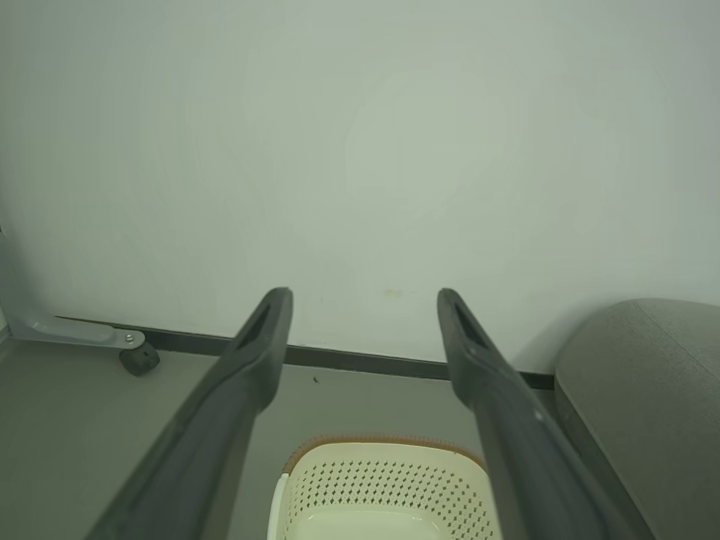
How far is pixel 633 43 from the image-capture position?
490mm

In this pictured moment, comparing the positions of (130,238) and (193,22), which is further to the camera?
(130,238)

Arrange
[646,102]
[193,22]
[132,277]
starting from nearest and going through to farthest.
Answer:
1. [193,22]
2. [646,102]
3. [132,277]

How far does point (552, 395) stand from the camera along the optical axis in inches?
31.78

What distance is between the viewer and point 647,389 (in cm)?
55.1

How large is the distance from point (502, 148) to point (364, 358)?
0.476m

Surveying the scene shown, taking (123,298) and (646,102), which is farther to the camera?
(123,298)

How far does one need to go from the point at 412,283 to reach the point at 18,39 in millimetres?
664

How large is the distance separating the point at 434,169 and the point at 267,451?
0.537 metres

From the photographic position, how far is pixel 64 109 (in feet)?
1.605

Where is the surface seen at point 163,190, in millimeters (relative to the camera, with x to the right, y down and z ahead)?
(-299, -121, 558)

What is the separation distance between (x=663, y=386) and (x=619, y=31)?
521 millimetres

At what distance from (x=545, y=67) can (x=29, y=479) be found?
92.6cm

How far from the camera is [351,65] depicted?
1.605ft

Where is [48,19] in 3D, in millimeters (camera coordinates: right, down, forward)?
(-385, -311, 435)

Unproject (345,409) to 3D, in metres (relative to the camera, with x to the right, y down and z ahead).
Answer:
(-0.026, 0.272, 0.695)

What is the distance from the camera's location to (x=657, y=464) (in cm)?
50.7

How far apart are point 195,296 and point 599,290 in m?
0.783

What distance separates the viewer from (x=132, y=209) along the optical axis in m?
0.569

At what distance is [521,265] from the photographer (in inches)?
26.42

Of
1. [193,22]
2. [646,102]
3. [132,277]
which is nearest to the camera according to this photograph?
[193,22]

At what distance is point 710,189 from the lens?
1.984 feet

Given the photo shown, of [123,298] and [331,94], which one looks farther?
[123,298]
